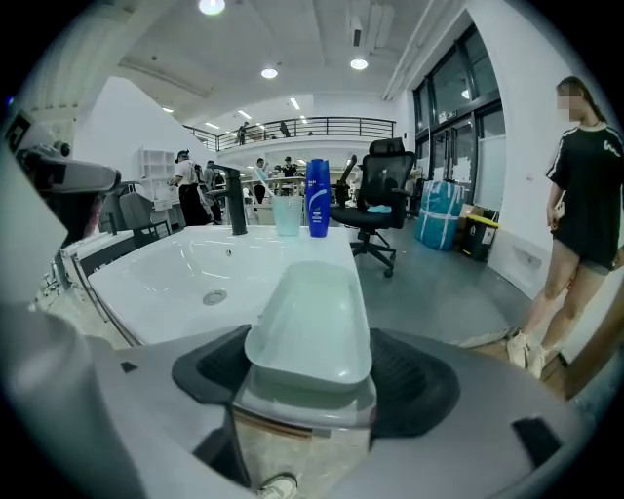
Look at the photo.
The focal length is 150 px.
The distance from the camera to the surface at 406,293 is 918 mm.
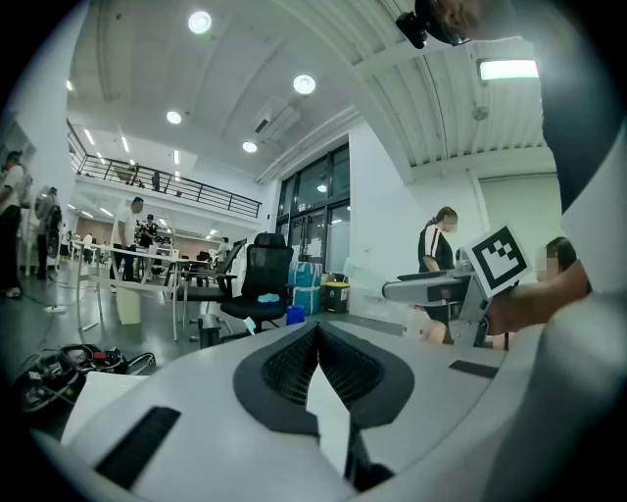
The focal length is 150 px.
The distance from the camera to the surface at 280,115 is 3321 mm.
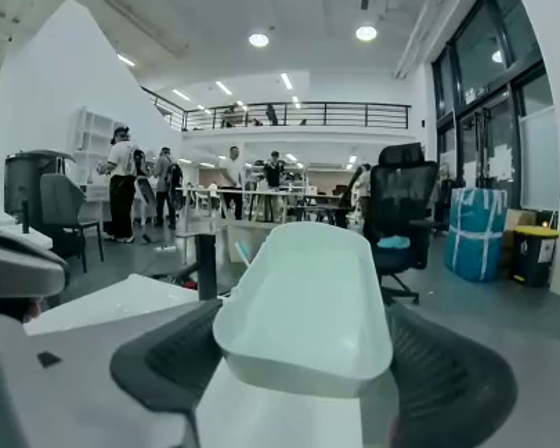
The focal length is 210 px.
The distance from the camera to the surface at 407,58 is 3756 mm.
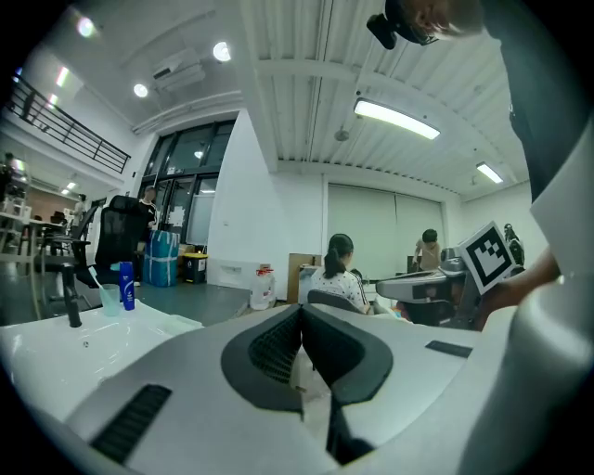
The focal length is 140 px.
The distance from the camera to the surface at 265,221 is 2652 mm.
